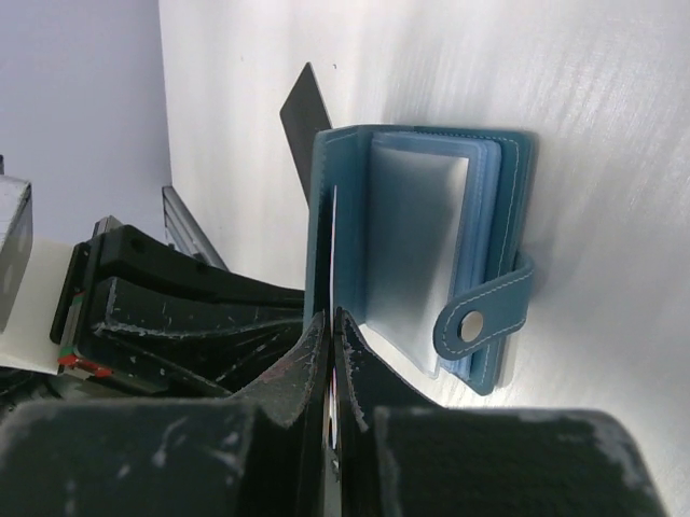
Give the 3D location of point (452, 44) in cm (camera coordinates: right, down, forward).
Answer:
(4.1, -8.3, 16.1)

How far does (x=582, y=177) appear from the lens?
12.8 centimetres

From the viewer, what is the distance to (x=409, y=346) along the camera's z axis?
0.189m

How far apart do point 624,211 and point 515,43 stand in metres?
0.065

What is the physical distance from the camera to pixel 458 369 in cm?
17.6

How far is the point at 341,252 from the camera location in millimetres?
176

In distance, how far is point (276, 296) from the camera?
0.696 feet

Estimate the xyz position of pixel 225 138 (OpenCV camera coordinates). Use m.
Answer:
(-0.113, -0.117, 0.400)

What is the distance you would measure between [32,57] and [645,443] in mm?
723

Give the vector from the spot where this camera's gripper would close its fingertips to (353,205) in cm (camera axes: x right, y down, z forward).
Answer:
(0.7, -4.4, 2.5)

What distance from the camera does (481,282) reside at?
0.509ft

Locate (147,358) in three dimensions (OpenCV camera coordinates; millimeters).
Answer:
(-86, 42, 183)

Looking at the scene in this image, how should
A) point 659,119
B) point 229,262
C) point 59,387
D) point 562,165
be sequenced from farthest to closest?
point 229,262
point 59,387
point 562,165
point 659,119

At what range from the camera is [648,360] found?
12.1 cm

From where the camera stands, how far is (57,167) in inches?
24.36

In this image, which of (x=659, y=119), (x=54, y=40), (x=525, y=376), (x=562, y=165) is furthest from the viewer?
(x=54, y=40)

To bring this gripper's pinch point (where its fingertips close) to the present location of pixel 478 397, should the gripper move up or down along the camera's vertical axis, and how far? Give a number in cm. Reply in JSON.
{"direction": "down", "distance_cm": 3.9}

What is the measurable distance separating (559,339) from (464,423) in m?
0.129

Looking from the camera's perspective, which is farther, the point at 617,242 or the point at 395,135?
the point at 395,135

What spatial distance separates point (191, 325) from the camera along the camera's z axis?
18.4 cm

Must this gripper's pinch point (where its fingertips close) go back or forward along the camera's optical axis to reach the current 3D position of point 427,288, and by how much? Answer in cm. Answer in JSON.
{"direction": "forward", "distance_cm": 2.3}

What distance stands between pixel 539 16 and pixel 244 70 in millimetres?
261

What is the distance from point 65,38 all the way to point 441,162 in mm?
624

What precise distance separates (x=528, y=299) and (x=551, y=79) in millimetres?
71

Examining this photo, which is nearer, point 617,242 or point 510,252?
point 617,242

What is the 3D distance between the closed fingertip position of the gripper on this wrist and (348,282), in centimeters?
4.1

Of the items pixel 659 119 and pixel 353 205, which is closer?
pixel 659 119
